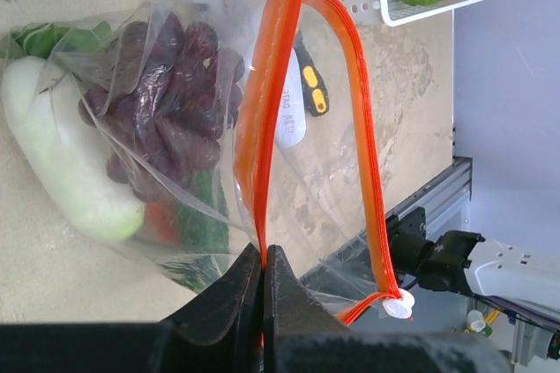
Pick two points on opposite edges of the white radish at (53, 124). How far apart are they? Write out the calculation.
Actual span ≈ 12.9 cm
Opposite edges: (18, 59), (117, 241)
Span in the image = sqrt((117 - 18)^2 + (241 - 59)^2) = 207 px
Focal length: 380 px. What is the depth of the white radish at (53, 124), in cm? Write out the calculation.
Distance from the camera = focal length * actual span / span in the image = 380 * 12.9 / 207 = 23.7 cm
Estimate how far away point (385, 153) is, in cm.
58.7
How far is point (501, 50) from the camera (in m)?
0.665
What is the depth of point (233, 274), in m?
0.106
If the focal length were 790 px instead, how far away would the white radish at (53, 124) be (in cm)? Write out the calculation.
Distance from the camera = focal length * actual span / span in the image = 790 * 12.9 / 207 = 49.2 cm
